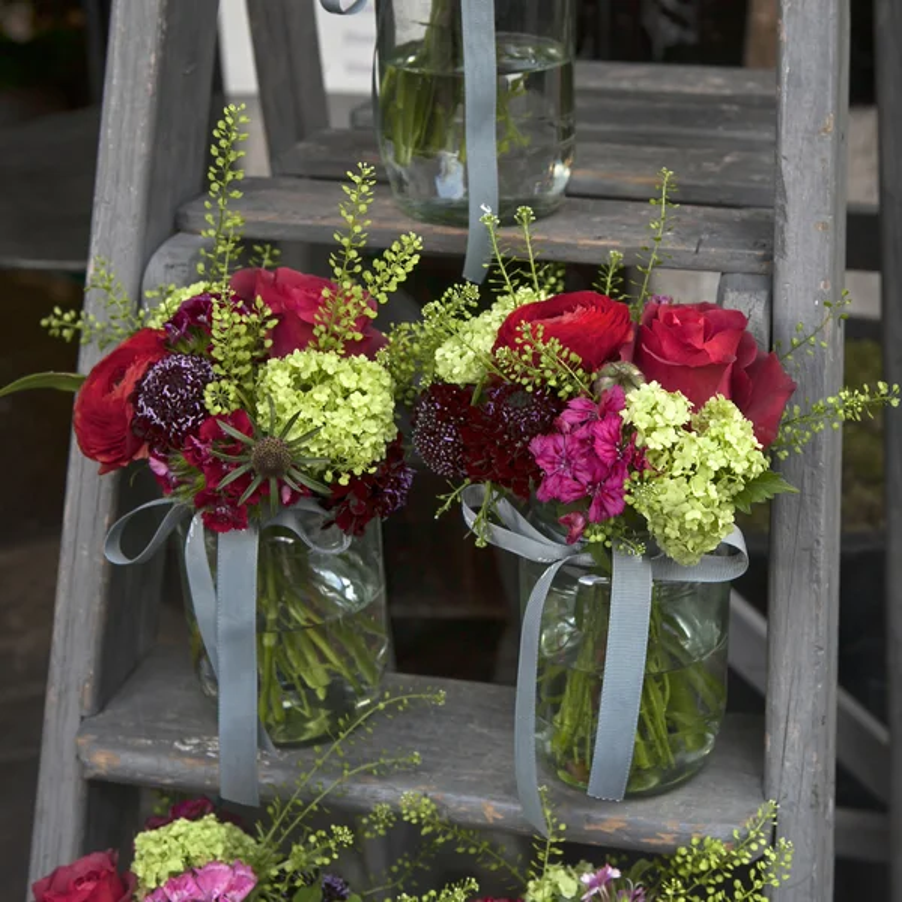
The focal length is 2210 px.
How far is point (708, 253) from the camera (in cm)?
105.9
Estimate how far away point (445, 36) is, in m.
1.091
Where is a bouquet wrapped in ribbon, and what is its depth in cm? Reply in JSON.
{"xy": [609, 495], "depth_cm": 97.9}
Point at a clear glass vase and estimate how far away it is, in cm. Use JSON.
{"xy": [665, 684], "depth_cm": 106.9}
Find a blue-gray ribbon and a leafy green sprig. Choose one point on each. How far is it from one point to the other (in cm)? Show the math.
Blue-gray ribbon: at (618, 642), depth ≈ 101.9 cm
Leafy green sprig: at (354, 269), depth ≈ 104.3 cm
Gap in the image plane ≈ 21.3 cm
Depth gap = 104.3 - 101.9 = 2.4 cm
Total distance = sqrt(gap in the image plane^2 + depth gap^2) = sqrt(21.3^2 + 2.4^2) = 21.4 cm
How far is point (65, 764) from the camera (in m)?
1.148
